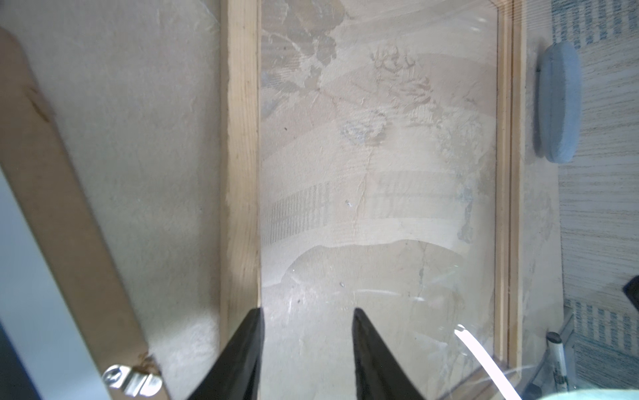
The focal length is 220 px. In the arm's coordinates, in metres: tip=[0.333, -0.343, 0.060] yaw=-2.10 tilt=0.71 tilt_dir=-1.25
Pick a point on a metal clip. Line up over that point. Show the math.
Metal clip: at (136, 384)
Going straight down, the gripper lands at: (269, 290)
Offset right in the picture ≈ -0.061 m
Offset up in the picture ≈ -0.029 m
Picture right, in the arm's axes = (cos(yaw), sin(yaw)) = (cos(-2.10), sin(-2.10)) = (-0.505, -0.863)
Picture up, in the arm's axes = (-sin(yaw), cos(yaw)) = (0.863, -0.505)
Move = offset right * picture right + offset up * picture up = -0.061 * (-0.505, -0.863) + (-0.029) * (0.863, -0.505) = (0.006, 0.067) m
Goal = tip + move = (0.333, -0.343) + (0.006, 0.067) = (0.339, -0.276) m
Length of the move = sqrt(0.006^2 + 0.067^2) = 0.067 m
Lined up to begin with (within 0.02 m)? 0.067 >= 0.02, so no
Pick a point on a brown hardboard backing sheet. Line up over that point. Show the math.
Brown hardboard backing sheet: at (45, 156)
Going straight down, the gripper lands at: (269, 290)
Offset right in the picture ≈ -0.092 m
Offset up in the picture ≈ 0.063 m
Picture right, in the arm's axes = (cos(yaw), sin(yaw)) = (cos(-2.10), sin(-2.10)) = (-0.505, -0.863)
Picture up, in the arm's axes = (-sin(yaw), cos(yaw)) = (0.863, -0.505)
Move = offset right * picture right + offset up * picture up = -0.092 * (-0.505, -0.863) + 0.063 * (0.863, -0.505) = (0.101, 0.048) m
Goal = tip + move = (0.333, -0.343) + (0.101, 0.048) = (0.434, -0.295) m
Length of the move = sqrt(0.101^2 + 0.048^2) = 0.112 m
Lined up to begin with (within 0.02 m)? 0.112 >= 0.02, so no
